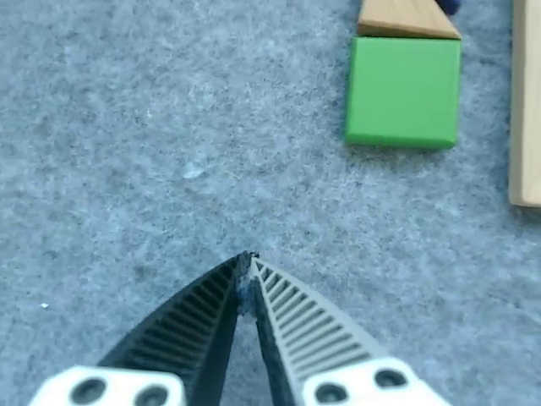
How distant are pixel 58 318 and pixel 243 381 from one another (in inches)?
2.77

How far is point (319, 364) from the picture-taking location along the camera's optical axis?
0.079m

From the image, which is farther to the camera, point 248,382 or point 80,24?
point 80,24

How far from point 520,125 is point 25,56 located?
18.1 cm

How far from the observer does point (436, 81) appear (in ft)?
0.401

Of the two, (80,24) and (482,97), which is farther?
(80,24)

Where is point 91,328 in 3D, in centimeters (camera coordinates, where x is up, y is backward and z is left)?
(-4.5, -13.7, 6.4)

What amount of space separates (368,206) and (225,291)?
0.056m

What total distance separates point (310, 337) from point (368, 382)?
18 mm

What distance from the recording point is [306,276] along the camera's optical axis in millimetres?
130

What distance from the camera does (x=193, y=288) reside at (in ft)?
0.351

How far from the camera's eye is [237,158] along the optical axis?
0.449 feet

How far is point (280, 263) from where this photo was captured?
0.430ft

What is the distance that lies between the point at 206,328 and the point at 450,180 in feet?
0.299

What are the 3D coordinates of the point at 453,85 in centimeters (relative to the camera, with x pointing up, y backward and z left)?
(3.7, -12.1, -5.8)

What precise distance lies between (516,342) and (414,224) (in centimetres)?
4.7

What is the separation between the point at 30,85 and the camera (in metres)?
0.149

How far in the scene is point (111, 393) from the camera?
69 mm

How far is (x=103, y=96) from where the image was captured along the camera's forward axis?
0.145 m

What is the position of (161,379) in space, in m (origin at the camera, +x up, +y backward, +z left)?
(-0.033, -0.072, 0.021)
